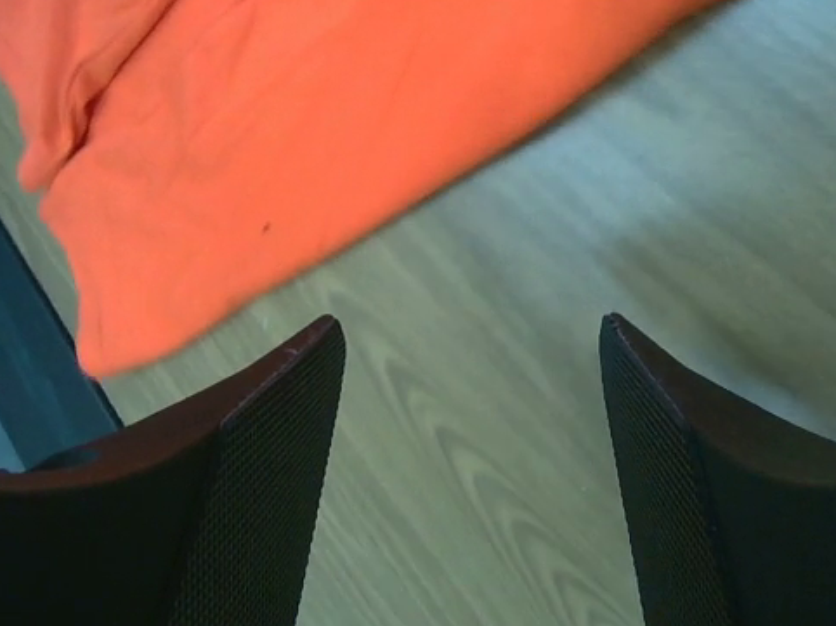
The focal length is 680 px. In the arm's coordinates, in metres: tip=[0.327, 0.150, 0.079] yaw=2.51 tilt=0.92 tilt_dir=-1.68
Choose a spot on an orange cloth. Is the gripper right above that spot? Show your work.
Orange cloth: pixel (257, 30)
Going straight down, the gripper lands at: (584, 289)
Gap right in the picture ~ -0.132 m
Gap up in the picture ~ 0.087 m
Picture right, in the arm's axes = (cos(yaw), sin(yaw)) = (cos(2.51), sin(2.51)) = (-0.807, 0.590)
Picture up, in the arm's axes = (-sin(yaw), cos(yaw)) = (-0.590, -0.807)
Move = gap right * picture right + gap up * picture up = -0.132 * (-0.807, 0.590) + 0.087 * (-0.590, -0.807) = (0.055, -0.148) m
Target = tip + move = (0.327, 0.150) + (0.055, -0.148) = (0.382, 0.002) m
Length of the move = sqrt(0.055**2 + (-0.148)**2) = 0.158 m
Lined up (within 0.02 m)? 0.158 >= 0.02, so no
